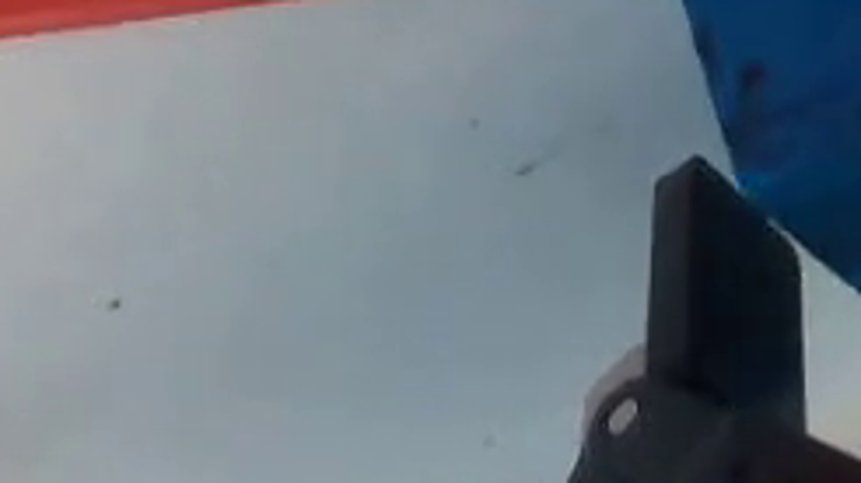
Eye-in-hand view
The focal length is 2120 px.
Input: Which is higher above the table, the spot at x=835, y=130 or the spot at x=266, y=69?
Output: The spot at x=835, y=130.
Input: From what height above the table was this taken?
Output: Roughly 152 millimetres.
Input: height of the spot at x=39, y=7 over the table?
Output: Roughly 15 millimetres.
